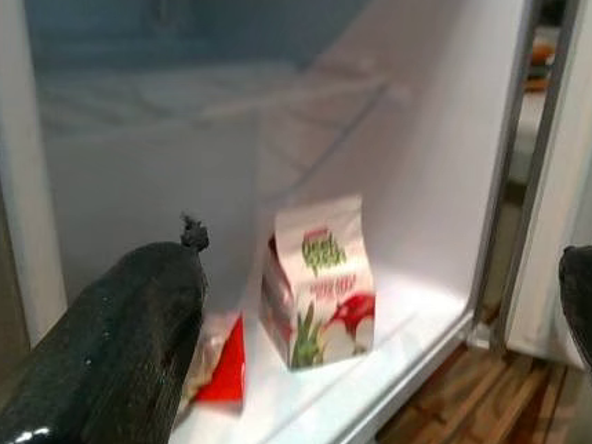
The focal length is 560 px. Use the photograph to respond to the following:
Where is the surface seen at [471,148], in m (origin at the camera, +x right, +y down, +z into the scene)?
(0.146, -0.062, 0.460)

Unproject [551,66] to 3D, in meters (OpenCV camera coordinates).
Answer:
(0.191, -0.116, 0.405)

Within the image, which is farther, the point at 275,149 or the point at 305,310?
the point at 275,149

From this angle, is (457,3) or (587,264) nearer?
(587,264)

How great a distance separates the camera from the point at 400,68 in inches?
18.63

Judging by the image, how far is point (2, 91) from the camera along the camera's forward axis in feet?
0.444

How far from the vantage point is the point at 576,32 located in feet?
1.247

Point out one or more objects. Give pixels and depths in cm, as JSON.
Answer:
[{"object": "carton", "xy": [320, 280], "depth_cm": 38.7}]

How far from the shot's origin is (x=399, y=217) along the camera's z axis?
0.520 meters

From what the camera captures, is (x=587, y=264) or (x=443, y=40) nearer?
(x=587, y=264)

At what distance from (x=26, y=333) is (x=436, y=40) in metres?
0.384

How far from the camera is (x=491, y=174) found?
1.497 feet

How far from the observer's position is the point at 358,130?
0.518 meters

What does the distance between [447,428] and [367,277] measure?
0.136 metres

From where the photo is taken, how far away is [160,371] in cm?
8.0

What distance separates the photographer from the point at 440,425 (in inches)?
16.70

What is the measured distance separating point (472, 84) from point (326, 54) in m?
0.139

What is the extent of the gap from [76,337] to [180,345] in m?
0.022
